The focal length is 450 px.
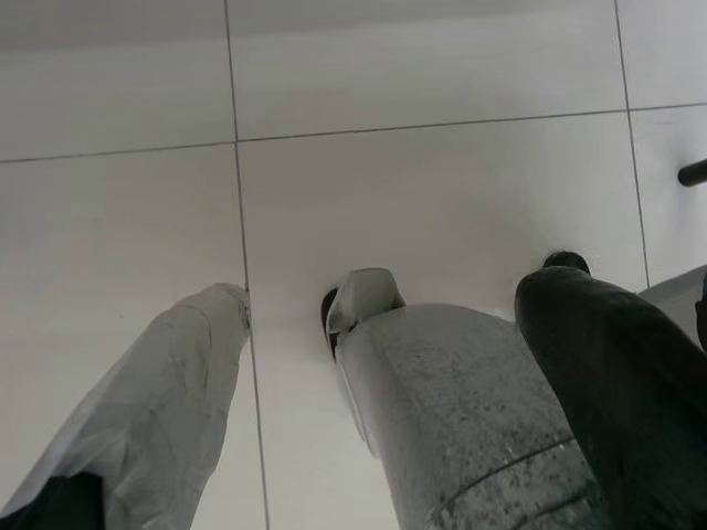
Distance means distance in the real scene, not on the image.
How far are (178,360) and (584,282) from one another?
75 mm

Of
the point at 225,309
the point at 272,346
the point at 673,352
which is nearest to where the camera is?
the point at 673,352

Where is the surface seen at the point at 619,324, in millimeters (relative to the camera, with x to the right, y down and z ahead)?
(41, 10, 73)

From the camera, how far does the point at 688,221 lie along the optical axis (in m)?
0.623

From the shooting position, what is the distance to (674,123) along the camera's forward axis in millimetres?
625

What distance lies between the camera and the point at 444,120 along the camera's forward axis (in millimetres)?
618

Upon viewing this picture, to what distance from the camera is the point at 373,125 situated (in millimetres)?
617

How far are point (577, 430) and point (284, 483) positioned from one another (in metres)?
0.590

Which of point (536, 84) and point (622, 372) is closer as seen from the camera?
point (622, 372)

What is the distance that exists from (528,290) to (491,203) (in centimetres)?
54.4

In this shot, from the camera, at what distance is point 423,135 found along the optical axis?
0.618 metres

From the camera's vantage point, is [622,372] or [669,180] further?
[669,180]

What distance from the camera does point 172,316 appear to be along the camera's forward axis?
0.269 ft

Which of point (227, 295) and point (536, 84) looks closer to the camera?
point (227, 295)

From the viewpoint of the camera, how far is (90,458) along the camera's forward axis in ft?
0.213

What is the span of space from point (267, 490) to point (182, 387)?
598 mm

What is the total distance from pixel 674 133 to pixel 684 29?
0.143 meters

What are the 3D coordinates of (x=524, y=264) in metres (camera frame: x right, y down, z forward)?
(0.222, 0.004, 0.618)

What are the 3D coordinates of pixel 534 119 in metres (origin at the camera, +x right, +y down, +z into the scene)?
(0.237, -0.195, 0.624)

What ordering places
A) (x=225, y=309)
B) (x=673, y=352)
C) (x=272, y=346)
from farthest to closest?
(x=272, y=346), (x=225, y=309), (x=673, y=352)

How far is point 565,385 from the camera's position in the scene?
8.4 cm

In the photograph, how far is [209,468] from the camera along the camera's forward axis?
8.1 cm
